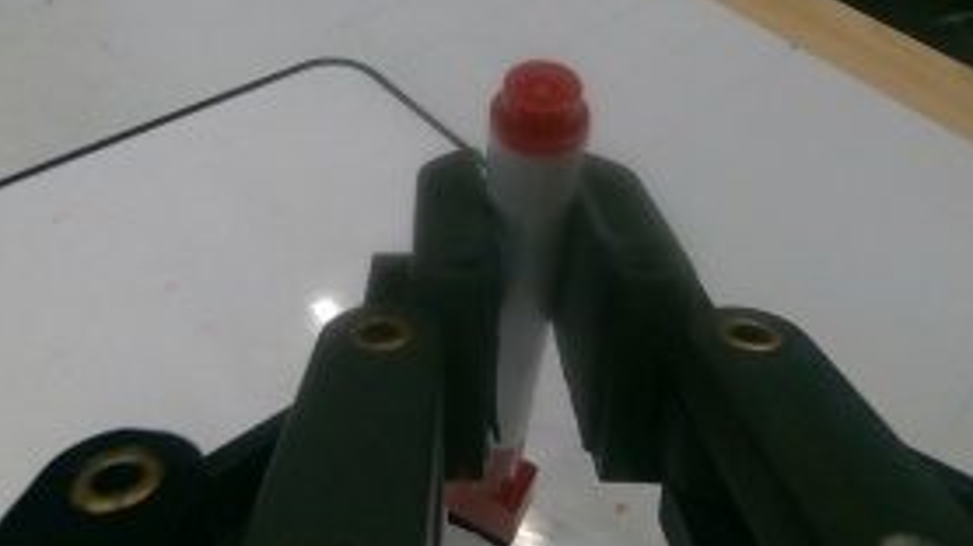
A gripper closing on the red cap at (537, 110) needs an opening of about 1.1 centimetres.
